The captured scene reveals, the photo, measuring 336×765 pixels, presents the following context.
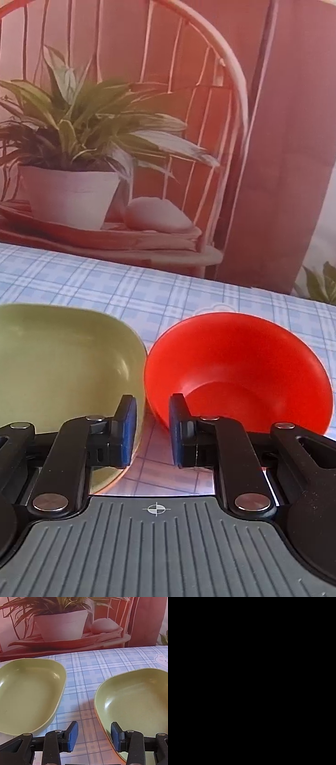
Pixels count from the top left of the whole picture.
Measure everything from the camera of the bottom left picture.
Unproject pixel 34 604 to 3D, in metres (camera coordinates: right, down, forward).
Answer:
(-0.119, -0.183, 0.295)

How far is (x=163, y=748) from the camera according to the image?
0.217 ft

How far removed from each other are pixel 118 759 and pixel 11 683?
0.687 ft

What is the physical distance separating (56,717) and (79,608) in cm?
26.8

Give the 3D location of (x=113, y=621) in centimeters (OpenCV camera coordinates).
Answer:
(8.2, -16.9, 37.5)

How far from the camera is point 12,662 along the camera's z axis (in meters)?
0.240

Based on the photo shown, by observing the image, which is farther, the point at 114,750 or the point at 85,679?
the point at 85,679

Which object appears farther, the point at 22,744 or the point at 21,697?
the point at 21,697

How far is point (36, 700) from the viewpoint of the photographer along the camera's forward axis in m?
0.216

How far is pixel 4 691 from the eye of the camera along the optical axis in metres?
0.224

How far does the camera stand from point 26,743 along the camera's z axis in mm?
77

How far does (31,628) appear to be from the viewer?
1.117 feet

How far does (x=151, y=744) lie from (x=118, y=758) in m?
0.083

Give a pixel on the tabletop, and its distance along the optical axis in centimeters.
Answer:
[115, 660], 28.2 centimeters

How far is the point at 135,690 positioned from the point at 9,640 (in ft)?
1.123

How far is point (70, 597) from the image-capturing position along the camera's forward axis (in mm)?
302

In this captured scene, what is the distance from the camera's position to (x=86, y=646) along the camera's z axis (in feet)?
1.340
